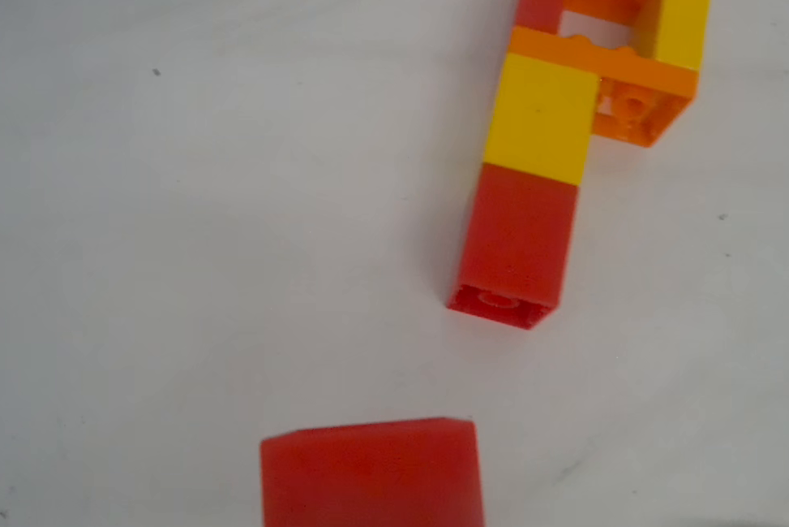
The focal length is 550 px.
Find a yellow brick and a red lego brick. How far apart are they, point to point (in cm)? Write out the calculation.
Yellow brick: at (548, 98), depth ≈ 17.7 cm
Red lego brick: at (375, 524), depth ≈ 7.7 cm
Gap across the image ≈ 10.9 cm
Depth gap = 17.7 − 7.7 = 10.0 cm
Distance = √(gap across the image² + depth gap²) = √(10.9² + 10.0²) = 14.8 cm
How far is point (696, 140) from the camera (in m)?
0.21
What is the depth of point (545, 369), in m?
0.19
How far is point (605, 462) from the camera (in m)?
0.19
